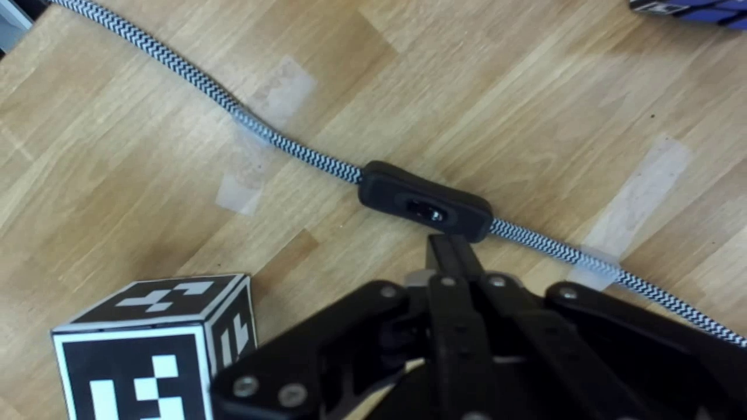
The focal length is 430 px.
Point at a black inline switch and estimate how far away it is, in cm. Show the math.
Location: (400, 194)
Endpoints: (362, 179), (489, 225)
Size in pixels = sqrt((489 - 362)^2 + (225 - 179)^2) = 135 px
True size: about 5.7 cm
Distance from the camera = focal length * true size / size in pixels = 430 * 5.7 / 135 = 18.2 cm
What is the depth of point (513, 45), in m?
0.18
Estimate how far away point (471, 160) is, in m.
0.19
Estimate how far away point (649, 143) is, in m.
0.19
